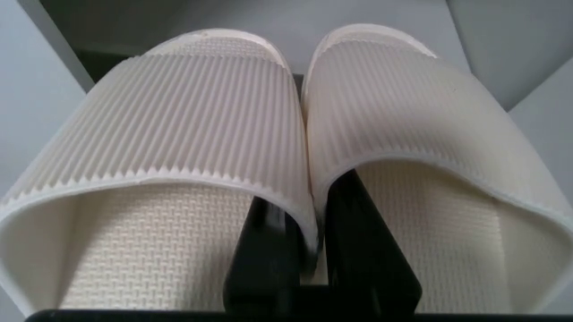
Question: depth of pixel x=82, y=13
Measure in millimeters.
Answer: Roughly 250 millimeters from the viewpoint.

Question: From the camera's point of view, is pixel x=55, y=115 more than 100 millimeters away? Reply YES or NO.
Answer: YES.

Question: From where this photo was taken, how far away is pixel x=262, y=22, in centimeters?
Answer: Its depth is about 25.6 centimeters.

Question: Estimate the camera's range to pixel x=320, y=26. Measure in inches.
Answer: 10.2 inches from the camera.

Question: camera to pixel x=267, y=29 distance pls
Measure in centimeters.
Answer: I'd estimate 25.5 centimeters.

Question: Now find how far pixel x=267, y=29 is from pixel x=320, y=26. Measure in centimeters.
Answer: They're about 4.8 centimeters apart.

